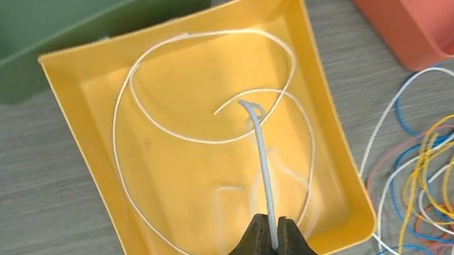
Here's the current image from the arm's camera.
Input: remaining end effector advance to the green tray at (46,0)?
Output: Close to 21.8 cm.
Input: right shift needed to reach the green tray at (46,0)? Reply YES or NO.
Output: NO.
